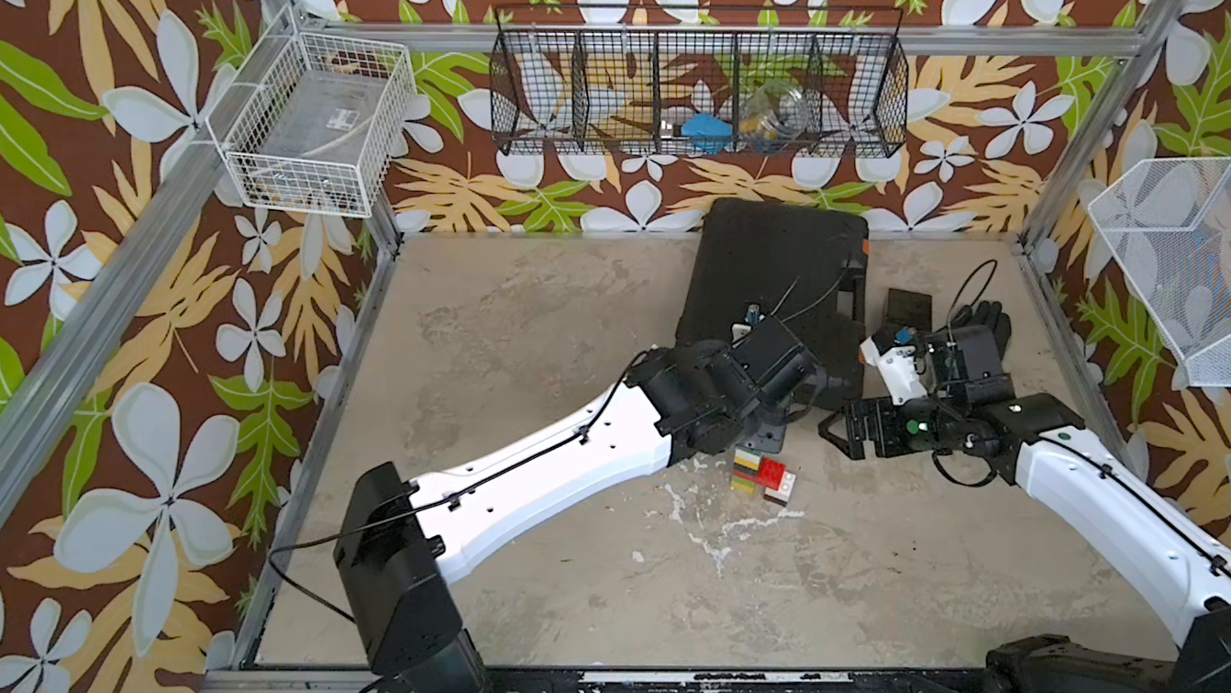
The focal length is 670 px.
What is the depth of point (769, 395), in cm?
57.4
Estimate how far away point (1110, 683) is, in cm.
53.7
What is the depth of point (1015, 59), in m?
0.99
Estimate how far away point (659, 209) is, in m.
1.23
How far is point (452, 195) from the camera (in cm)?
119.7
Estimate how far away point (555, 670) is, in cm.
80.0
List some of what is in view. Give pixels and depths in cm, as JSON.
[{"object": "black wire basket", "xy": [619, 79], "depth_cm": 97.5}, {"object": "white wire basket", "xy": [305, 120], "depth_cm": 86.9}, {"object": "blue object in basket", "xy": [704, 128], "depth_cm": 95.9}]
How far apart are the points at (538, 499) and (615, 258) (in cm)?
77.8
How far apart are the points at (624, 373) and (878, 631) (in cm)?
54.2
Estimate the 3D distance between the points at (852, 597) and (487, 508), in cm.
57.5
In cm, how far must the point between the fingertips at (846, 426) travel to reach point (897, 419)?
10.8
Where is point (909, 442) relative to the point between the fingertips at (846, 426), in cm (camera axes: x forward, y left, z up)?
-10.7, -4.3, 0.1
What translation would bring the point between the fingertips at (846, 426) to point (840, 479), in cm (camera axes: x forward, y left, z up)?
9.3, -1.6, -9.1
